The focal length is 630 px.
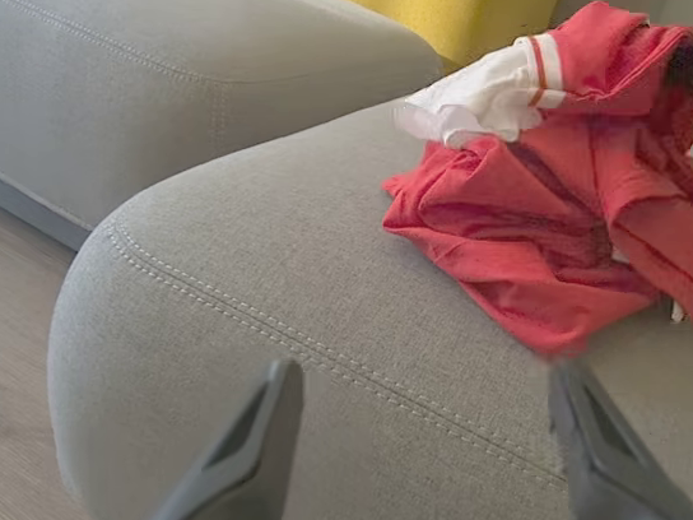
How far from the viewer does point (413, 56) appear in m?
0.934

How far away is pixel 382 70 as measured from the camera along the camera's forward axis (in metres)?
0.871

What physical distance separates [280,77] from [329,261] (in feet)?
1.353

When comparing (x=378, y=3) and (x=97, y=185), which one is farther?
(x=378, y=3)

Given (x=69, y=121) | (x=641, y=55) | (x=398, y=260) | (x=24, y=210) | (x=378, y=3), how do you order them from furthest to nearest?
(x=378, y=3) → (x=24, y=210) → (x=69, y=121) → (x=398, y=260) → (x=641, y=55)

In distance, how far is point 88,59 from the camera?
0.710 m

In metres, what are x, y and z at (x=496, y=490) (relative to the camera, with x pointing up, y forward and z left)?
(-0.108, 0.279, -0.069)

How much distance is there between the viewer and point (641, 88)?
31.2cm

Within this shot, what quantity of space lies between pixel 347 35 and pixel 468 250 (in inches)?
23.68

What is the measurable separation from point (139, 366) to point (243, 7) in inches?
22.71

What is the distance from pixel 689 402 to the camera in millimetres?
295

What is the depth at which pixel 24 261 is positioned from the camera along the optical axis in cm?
89.8

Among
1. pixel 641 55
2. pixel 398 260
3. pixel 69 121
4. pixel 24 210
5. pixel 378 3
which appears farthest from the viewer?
pixel 378 3

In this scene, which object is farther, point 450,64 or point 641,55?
point 450,64

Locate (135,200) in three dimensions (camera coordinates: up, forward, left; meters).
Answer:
(0.037, 0.427, 0.134)

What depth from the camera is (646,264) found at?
319mm

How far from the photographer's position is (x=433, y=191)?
33.9 centimetres

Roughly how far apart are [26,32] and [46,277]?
30.3 cm

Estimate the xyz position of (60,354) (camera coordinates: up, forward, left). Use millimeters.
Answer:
(-62, 426, 182)

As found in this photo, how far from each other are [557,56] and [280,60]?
1.522ft

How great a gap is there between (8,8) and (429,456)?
72.9 cm

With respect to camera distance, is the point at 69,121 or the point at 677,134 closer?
the point at 677,134

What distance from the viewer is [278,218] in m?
0.395
